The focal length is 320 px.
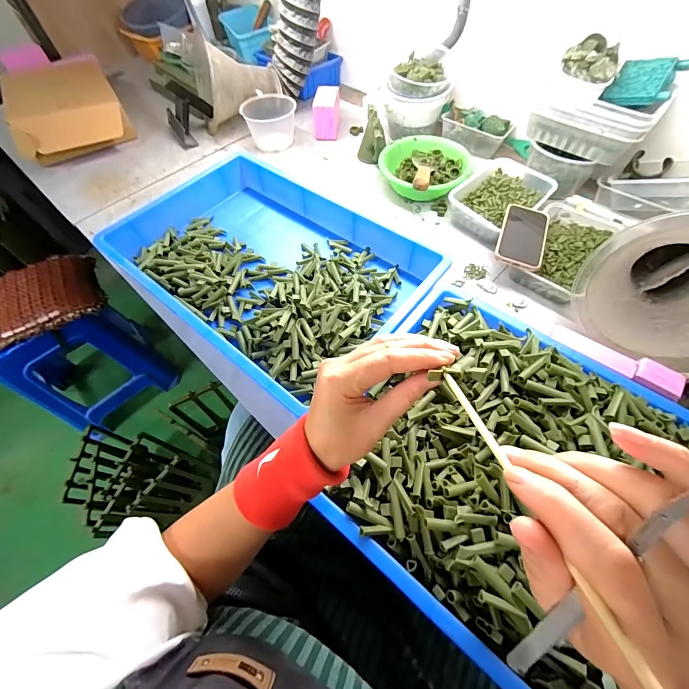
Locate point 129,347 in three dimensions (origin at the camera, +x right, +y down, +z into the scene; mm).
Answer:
(-740, 11, 1116)

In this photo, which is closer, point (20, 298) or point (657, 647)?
point (657, 647)

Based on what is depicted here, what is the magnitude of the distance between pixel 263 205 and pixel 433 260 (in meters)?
0.443

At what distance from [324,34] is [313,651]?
1409 mm

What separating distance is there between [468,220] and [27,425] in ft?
5.892

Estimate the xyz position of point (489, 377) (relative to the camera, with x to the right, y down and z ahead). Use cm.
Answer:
(19.3, 4.4, 43.2)

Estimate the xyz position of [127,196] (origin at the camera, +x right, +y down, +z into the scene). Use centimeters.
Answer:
(-53.2, -36.2, 79.4)

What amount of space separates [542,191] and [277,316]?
641 mm

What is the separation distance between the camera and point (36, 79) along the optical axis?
83.0 cm

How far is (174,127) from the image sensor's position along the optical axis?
3.002 ft

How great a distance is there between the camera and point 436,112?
0.842 metres

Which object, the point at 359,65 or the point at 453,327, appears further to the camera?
the point at 359,65

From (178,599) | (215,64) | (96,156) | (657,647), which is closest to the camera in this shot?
(657,647)

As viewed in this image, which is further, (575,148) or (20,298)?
(20,298)

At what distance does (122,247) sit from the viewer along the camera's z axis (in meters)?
0.628

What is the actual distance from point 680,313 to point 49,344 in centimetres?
143.5

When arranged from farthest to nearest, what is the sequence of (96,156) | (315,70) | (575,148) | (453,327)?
1. (315,70)
2. (96,156)
3. (575,148)
4. (453,327)

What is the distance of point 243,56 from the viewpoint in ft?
3.595

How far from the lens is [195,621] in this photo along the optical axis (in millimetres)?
285

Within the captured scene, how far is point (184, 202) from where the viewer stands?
0.709 m

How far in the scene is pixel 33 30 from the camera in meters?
0.992

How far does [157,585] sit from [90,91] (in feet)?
4.186

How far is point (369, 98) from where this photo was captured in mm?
983
